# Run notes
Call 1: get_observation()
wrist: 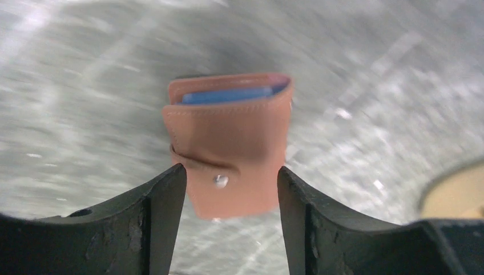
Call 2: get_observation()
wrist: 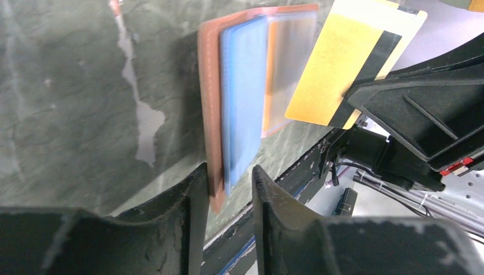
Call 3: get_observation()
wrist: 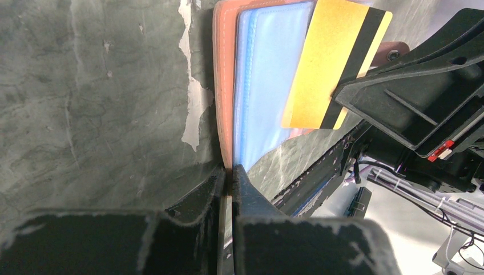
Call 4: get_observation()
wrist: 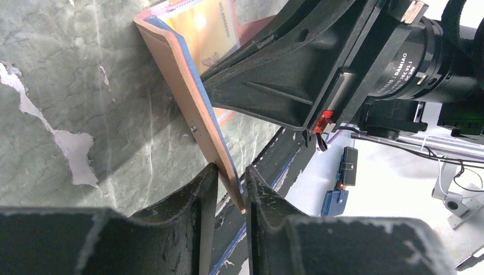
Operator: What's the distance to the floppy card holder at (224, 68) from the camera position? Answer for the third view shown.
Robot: About 10.8 centimeters
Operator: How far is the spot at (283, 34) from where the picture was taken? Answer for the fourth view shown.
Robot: About 16.0 centimeters
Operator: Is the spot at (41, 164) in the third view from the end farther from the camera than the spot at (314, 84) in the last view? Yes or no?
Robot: No
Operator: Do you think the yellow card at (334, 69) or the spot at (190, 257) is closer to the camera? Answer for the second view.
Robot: The spot at (190, 257)
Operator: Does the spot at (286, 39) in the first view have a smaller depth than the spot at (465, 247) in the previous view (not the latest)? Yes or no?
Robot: Yes
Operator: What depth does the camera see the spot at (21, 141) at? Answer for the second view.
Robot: About 9.0 centimeters
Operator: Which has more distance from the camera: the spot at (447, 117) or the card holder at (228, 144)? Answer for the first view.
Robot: The spot at (447, 117)
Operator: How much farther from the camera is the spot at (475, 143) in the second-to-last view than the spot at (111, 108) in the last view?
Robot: 7.3 centimeters
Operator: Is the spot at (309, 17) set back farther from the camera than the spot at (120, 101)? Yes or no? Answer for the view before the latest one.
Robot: Yes
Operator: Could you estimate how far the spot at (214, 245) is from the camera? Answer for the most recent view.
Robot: About 25.4 centimeters
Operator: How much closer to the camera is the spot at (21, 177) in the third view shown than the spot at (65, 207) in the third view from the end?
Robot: 3.4 centimeters
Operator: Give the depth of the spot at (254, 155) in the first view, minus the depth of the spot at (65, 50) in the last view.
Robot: 3.8 centimeters
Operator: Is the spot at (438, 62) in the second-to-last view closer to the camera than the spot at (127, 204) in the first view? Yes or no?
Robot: No
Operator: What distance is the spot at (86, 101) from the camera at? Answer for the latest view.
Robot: About 12.8 centimeters
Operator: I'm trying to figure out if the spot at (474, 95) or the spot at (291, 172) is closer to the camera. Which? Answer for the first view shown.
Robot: The spot at (291, 172)
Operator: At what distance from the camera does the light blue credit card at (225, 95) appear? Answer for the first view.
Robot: About 13.9 centimeters
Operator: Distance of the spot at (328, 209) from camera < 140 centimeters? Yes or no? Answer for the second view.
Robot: Yes
